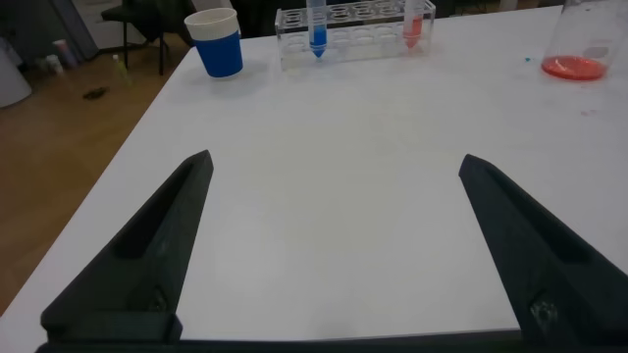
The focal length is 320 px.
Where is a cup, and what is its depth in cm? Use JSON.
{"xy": [212, 24], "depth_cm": 43.7}
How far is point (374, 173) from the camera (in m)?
0.320
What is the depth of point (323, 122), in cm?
39.6
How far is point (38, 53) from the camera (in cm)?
256.4
